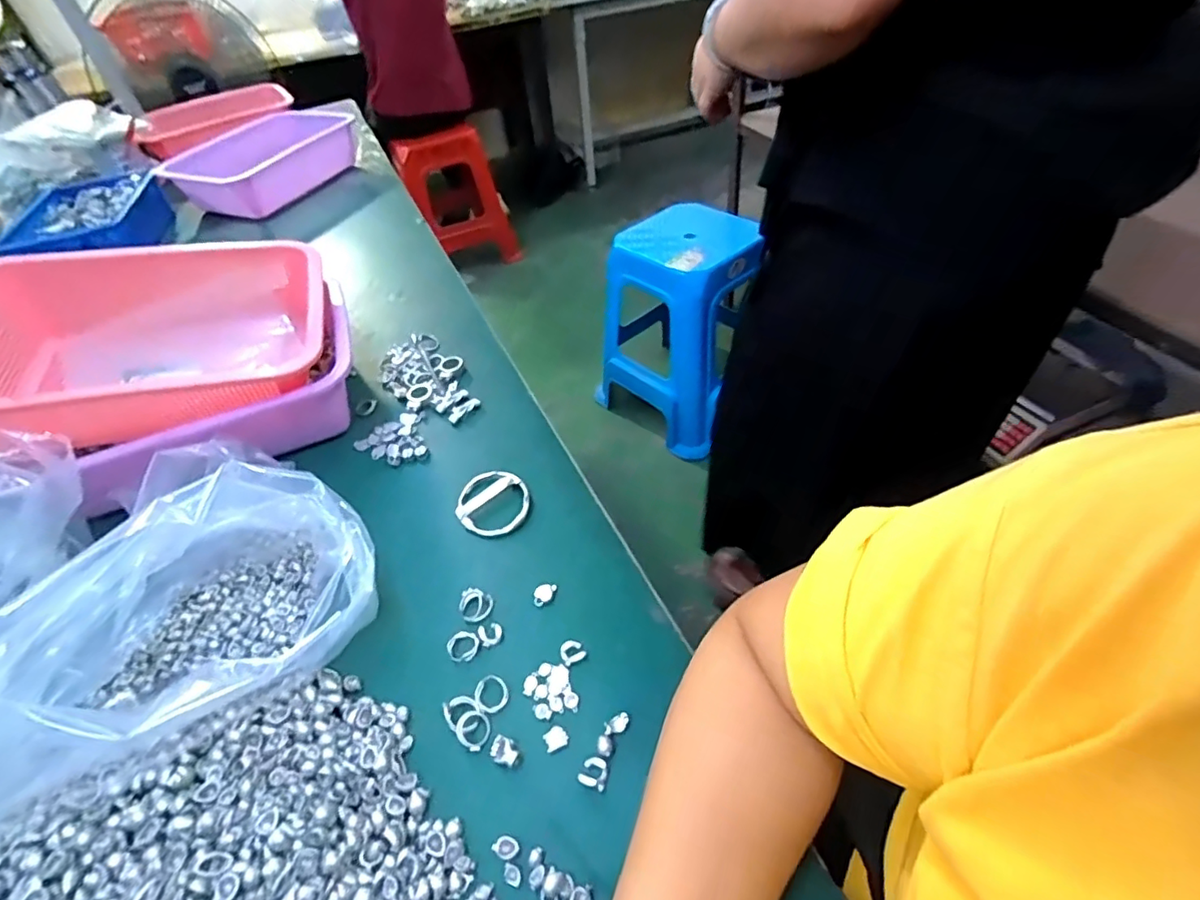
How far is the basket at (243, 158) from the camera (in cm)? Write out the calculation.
Endpoints: (185, 195), (355, 117)
Real size ≈ 34.1 cm
Size in the image = √((355 - 185)² + (195 - 117)²) = 187 px
Focal length ≈ 560 px
Depth = focal length · real size / size in the image = 560 · 34.1 / 187 = 102.1 cm
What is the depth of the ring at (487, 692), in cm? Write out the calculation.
Endpoints: (491, 675), (491, 714)
Real size ≈ 2.5 cm
Size in the image = 714 - 675 = 39 px
Depth = focal length · real size / size in the image = 560 · 2.5 / 39 = 35.9 cm
